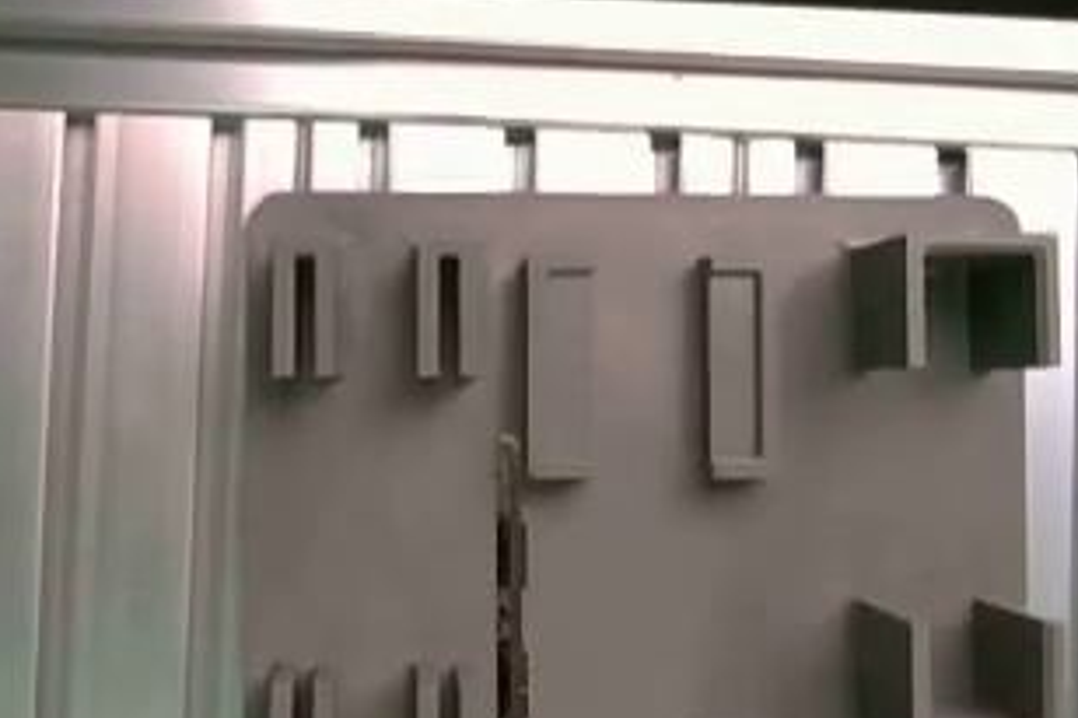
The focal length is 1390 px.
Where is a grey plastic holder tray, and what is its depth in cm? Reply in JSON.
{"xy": [761, 394], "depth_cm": 35.6}
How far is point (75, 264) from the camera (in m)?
0.369
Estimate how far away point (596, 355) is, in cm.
36.6
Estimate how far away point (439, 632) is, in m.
0.363
